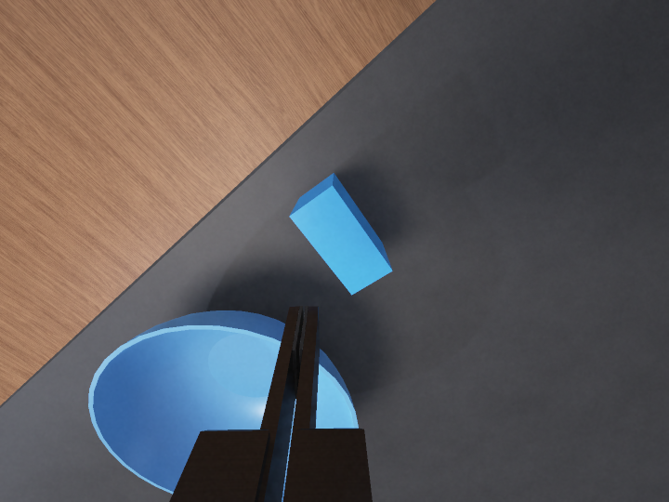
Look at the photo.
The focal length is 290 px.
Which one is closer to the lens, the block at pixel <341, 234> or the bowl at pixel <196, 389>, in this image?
The block sits closer.
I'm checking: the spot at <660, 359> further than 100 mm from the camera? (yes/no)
yes
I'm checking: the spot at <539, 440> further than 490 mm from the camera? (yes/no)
no
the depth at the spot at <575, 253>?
The camera is 215 mm from the spot at <575, 253>.
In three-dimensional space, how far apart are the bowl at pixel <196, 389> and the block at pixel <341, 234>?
Approximately 212 mm.
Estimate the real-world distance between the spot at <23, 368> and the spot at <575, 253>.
That's roughly 1971 mm.
